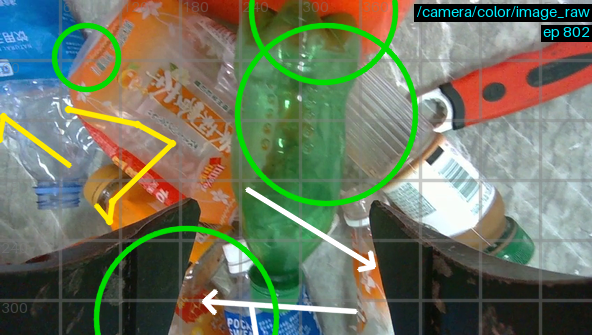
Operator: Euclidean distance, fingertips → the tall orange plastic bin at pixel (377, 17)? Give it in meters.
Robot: around 0.110 m
